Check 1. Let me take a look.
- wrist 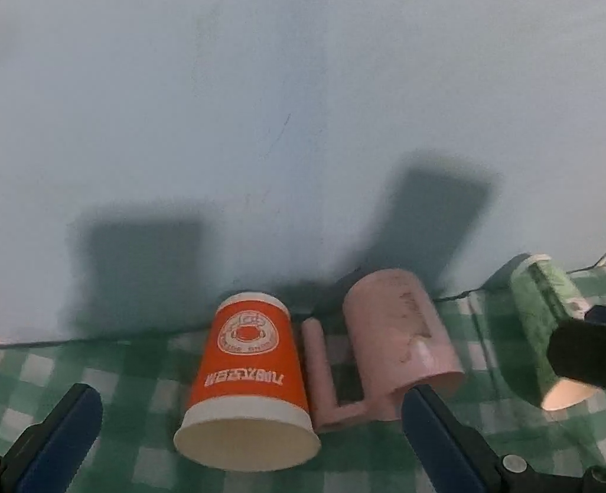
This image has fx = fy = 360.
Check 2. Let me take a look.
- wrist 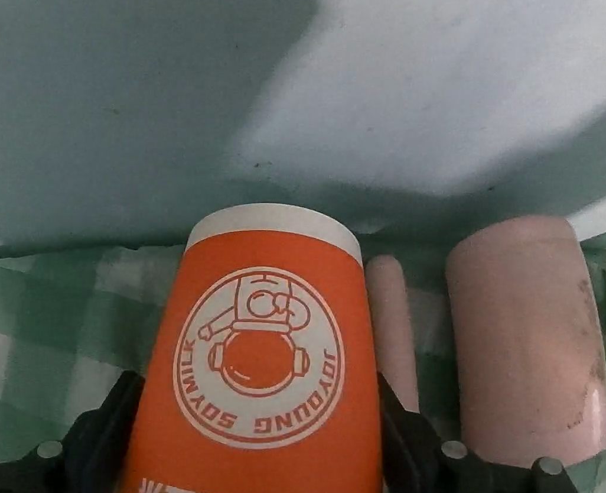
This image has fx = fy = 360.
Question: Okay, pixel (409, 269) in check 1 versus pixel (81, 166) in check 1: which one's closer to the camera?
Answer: Pixel (81, 166) in check 1 is closer.

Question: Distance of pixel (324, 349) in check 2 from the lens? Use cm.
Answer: Around 8.5 cm.

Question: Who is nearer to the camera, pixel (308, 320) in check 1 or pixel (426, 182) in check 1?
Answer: Pixel (426, 182) in check 1 is nearer the lens.

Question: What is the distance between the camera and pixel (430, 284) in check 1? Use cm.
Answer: I'd say 32.8 cm.

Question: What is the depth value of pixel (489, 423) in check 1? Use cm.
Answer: Around 24.9 cm.

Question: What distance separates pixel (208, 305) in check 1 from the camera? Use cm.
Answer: 29.4 cm or so.

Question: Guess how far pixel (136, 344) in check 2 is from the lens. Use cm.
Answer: Pixel (136, 344) in check 2 sits about 13.5 cm away.

